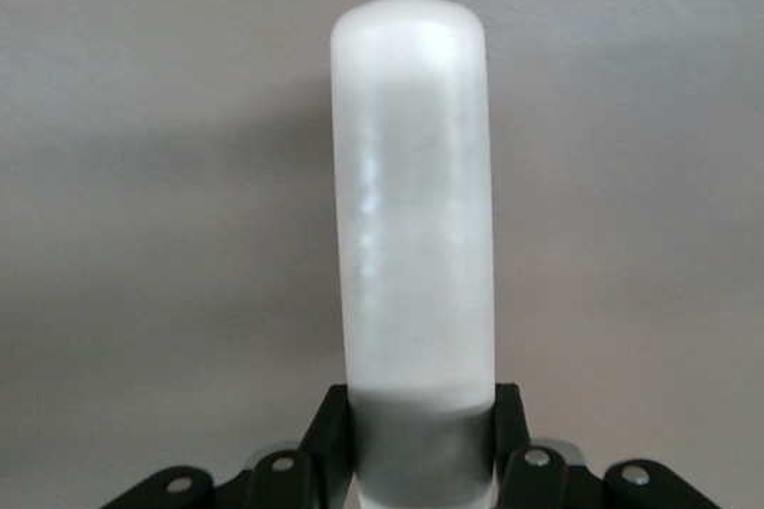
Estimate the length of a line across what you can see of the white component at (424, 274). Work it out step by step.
True size: about 3.8 cm
Edges: (341, 278), (491, 271)
Size in the image = sqrt((491 - 341)^2 + (278 - 271)^2) = 150 px
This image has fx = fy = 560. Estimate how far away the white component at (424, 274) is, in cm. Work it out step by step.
Depth = focal length * true size / size in the image = 560 * 3.8 / 150 = 14.2 cm
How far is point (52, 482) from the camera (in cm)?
33.9
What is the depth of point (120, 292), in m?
0.308
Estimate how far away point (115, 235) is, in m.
0.300
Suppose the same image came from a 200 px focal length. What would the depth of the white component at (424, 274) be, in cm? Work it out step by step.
Depth = focal length * true size / size in the image = 200 * 3.8 / 150 = 5.1 cm
